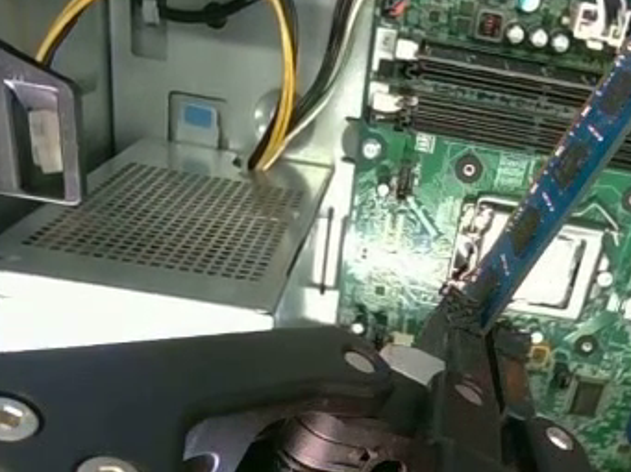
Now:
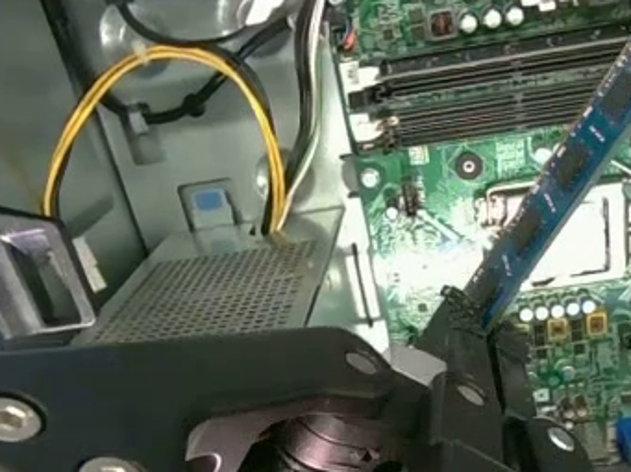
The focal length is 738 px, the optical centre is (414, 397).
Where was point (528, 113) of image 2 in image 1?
[541, 138]
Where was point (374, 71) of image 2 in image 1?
[414, 46]
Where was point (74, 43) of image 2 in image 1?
out of view
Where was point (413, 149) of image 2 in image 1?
[422, 134]
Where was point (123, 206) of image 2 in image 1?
[105, 91]
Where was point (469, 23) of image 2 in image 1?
[516, 33]
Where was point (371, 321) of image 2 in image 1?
[323, 288]
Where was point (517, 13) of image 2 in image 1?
[563, 41]
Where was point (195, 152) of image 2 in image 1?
[199, 62]
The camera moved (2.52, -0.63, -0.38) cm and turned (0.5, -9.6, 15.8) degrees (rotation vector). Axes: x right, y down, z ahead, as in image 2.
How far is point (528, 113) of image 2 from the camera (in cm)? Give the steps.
In image 1: (541, 138)
Lens distortion: small
With the camera's turn undone = (541, 138) rotated by (-0.5, 9.6, -15.8) degrees = (592, 93)
Shift in x = 592 - 528 = 64 px
Pixels from centre = 592 - 414 = 178 px
Depth = (focal length * move right - pixels from centre * move ahead) / shift = (738 * 2.52 - 178 * (-0.38)) / 64 = (1859.76 - (-67.64)) / 64 = 1927.4 / 64 = 30.1 cm
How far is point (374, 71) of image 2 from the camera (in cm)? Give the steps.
In image 1: (414, 46)
Lens distortion: small
With the camera's turn undone = (414, 46) rotated by (-0.5, 9.6, -15.8) degrees = (442, 49)
Shift in x = 442 - 374 = 68 px
Pixels from centre = 442 - 414 = 28 px
Depth = (focal length * move right - pixels from centre * move ahead) / shift = (738 * 2.52 - 28 * (-0.38)) / 68 = (1859.76 - (-10.64)) / 68 = 1870.4 / 68 = 27.5 cm
